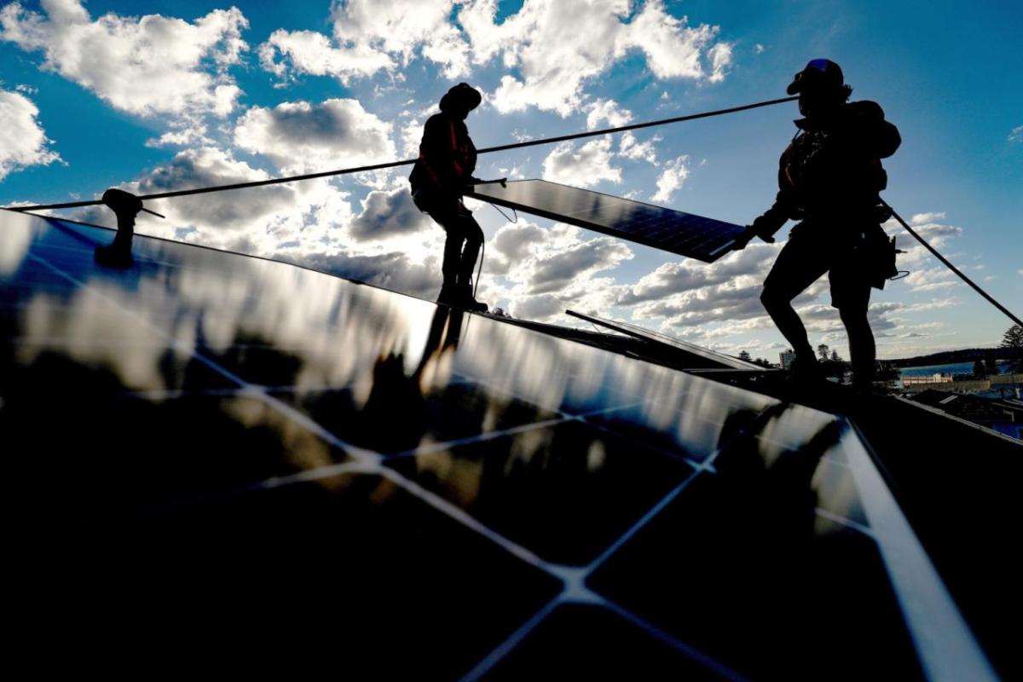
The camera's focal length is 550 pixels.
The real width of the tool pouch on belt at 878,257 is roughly 0.7 feet.
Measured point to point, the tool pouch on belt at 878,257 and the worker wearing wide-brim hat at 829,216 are 1.2 feet apart.
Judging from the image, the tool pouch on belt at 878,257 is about 1.0 feet long.
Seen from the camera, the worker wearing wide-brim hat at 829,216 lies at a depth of 9.2 feet.
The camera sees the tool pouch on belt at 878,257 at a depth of 9.5 feet.
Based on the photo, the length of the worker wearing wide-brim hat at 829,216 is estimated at 5.5 feet.
